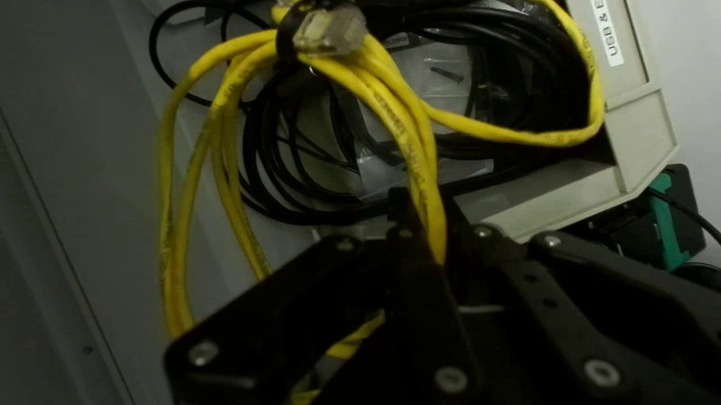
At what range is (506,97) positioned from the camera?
267 millimetres

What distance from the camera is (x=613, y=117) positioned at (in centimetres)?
24.7

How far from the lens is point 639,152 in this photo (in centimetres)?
25.3

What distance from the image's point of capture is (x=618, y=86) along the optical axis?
0.249m

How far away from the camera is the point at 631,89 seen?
0.252 meters

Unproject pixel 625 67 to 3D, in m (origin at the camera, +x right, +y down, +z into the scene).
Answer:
(0.159, -0.083, 0.251)

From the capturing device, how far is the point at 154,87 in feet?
1.387

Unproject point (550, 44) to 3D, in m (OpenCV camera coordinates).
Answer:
(0.101, -0.086, 0.223)

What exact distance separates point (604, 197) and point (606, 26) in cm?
10.2

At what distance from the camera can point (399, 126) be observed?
13.1 cm

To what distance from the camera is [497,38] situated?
0.225 m

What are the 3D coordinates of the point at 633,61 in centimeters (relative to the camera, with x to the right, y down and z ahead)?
(16.6, -8.8, 25.3)

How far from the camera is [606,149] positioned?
253 millimetres
